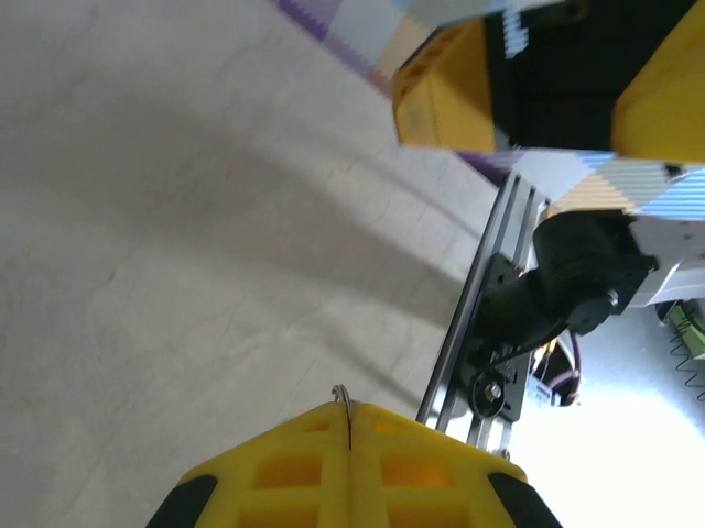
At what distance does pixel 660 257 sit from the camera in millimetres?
321

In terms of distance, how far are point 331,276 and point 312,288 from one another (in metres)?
0.024

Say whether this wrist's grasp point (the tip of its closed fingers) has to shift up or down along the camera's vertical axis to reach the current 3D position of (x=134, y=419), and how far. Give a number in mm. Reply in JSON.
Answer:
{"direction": "down", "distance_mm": 53}

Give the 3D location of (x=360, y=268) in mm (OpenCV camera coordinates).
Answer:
(13, 3, 395)

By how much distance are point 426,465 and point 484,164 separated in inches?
26.20

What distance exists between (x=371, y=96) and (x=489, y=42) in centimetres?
42.1

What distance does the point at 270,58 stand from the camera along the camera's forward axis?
1.682 feet

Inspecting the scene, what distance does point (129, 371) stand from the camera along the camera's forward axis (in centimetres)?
25.6

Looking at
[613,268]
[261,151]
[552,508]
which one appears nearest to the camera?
[613,268]

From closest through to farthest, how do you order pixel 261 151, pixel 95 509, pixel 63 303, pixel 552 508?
pixel 95 509
pixel 63 303
pixel 552 508
pixel 261 151

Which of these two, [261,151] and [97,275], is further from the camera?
[261,151]

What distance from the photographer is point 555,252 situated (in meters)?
0.350

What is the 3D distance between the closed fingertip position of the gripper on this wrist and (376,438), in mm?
19

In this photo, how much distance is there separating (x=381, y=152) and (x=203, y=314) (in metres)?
0.310

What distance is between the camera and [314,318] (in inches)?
13.43

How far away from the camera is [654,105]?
0.097 meters

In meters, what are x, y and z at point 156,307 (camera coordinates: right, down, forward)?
(-0.125, 0.028, 0.285)

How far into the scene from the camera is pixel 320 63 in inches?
22.19

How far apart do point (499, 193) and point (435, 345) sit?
325mm

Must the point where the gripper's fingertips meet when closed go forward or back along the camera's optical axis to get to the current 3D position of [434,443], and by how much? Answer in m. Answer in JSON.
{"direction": "back", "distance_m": 0.020}

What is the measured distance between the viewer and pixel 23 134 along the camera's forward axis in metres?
0.306

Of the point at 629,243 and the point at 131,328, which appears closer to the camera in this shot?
the point at 131,328

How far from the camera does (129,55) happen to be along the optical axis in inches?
15.80

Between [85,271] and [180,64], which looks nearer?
[85,271]

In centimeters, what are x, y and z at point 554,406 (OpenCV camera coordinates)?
(20.4, 13.8, 42.1)

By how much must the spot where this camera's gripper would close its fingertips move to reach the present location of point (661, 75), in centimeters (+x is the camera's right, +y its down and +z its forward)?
(7.1, -7.9, 0.5)

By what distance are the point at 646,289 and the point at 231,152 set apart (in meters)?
0.362
